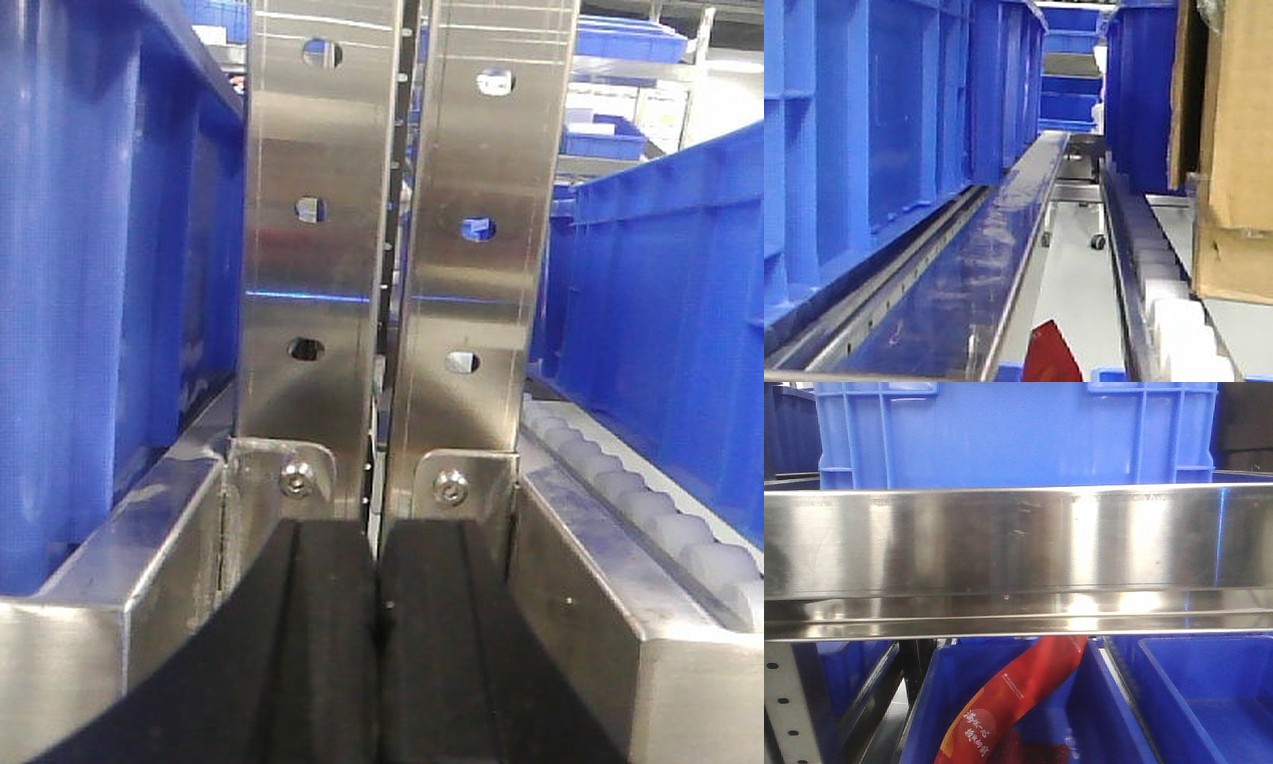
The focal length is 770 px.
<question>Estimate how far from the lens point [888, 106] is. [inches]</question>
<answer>16.2</answer>
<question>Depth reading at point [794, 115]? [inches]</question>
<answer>11.2</answer>
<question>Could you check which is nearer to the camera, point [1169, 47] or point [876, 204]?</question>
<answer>point [876, 204]</answer>
